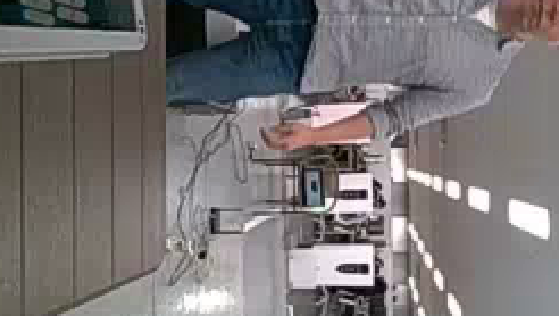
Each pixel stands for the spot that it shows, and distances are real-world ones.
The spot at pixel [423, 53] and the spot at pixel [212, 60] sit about 0.60 meters from each other.
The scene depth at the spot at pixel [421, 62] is 1.35 meters.
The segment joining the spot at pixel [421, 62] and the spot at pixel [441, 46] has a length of 0.07 meters.
